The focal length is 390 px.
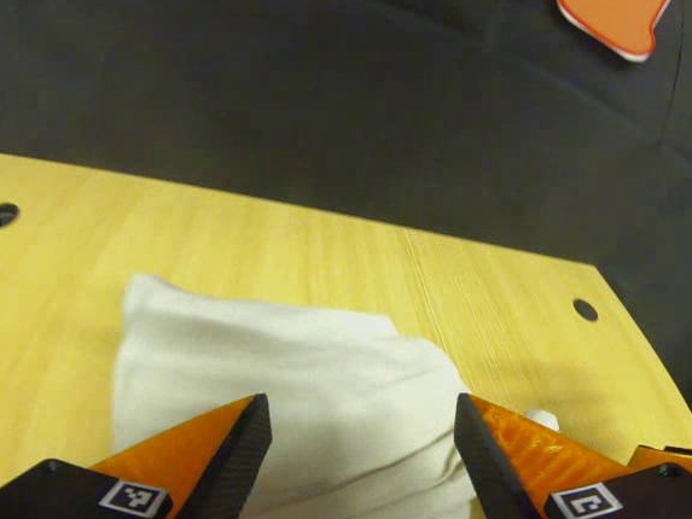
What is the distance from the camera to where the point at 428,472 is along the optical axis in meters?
0.240

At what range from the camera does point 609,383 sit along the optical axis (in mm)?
329

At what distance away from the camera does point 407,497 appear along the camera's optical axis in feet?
0.734

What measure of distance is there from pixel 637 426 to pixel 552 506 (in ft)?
1.196

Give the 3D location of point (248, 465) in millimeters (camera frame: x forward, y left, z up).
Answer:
(106, 32, -76)

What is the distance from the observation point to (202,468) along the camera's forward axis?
0.268 ft

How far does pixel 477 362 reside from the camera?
0.337 metres

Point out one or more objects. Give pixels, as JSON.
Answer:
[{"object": "white trousers", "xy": [298, 429]}]

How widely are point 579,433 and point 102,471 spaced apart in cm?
36.9

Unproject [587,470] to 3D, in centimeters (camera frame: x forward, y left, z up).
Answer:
(7.2, -6.2, -6.4)

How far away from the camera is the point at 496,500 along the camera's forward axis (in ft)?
0.258

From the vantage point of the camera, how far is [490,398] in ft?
1.013

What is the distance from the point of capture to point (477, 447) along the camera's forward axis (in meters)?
0.105
